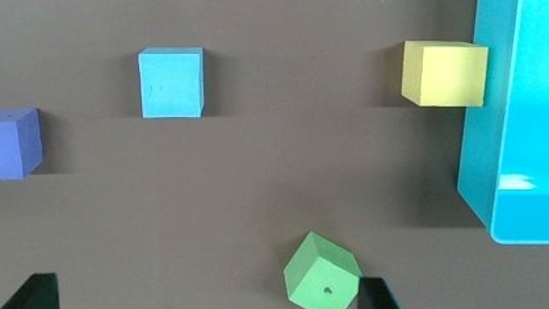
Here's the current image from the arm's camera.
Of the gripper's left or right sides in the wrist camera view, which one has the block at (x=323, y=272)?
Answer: right
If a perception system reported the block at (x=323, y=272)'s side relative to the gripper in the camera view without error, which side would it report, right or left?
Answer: right
